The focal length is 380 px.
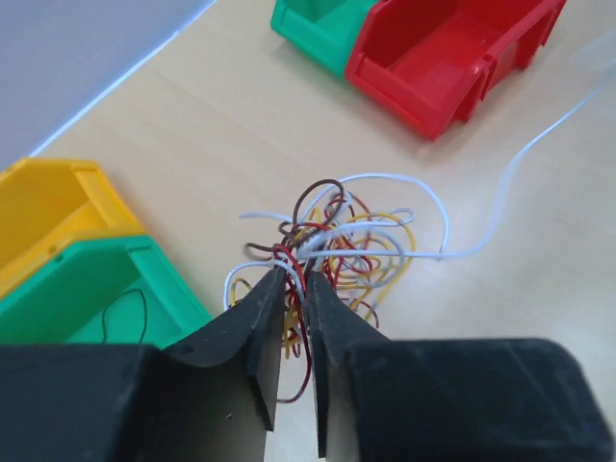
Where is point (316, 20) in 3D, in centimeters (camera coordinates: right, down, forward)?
(0.7, -26.0, 45.0)

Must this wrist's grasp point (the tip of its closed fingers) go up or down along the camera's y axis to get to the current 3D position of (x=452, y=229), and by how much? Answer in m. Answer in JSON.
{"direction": "up", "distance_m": 0.022}

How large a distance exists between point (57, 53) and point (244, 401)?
0.504 meters

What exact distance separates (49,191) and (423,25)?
42.0 cm

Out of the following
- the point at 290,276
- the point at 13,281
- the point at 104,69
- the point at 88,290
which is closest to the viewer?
the point at 290,276

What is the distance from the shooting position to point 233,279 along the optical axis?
34.2 cm

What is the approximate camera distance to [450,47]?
0.406 meters

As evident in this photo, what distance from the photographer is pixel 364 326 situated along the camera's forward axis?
89 millimetres

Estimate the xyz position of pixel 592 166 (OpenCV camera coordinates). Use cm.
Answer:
(25.0, -6.2, 33.0)

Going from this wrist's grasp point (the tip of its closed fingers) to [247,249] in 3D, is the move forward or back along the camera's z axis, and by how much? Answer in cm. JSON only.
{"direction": "forward", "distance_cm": 20.3}

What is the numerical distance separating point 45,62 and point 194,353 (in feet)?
1.607

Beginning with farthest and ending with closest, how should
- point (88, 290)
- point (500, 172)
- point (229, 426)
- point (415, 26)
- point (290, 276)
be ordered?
1. point (415, 26)
2. point (500, 172)
3. point (88, 290)
4. point (290, 276)
5. point (229, 426)

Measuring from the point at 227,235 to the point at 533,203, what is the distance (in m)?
0.278

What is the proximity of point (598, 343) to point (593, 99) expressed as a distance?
0.233 meters

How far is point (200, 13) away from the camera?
20.03 inches

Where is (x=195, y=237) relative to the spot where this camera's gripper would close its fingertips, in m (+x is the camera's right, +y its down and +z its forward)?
(-0.106, -0.015, 0.218)

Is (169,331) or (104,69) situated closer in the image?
(169,331)

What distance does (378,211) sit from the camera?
0.347m

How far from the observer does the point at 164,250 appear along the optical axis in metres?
0.367

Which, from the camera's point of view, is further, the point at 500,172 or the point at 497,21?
the point at 497,21

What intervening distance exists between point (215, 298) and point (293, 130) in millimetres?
192

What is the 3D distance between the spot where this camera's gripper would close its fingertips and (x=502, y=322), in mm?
217

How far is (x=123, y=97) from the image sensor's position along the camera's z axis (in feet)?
1.525

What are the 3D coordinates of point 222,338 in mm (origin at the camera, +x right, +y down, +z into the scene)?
(-19, 22, 81)

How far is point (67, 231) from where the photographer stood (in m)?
0.392

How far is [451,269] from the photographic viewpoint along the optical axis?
31.4 centimetres

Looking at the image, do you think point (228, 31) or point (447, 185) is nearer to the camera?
point (447, 185)
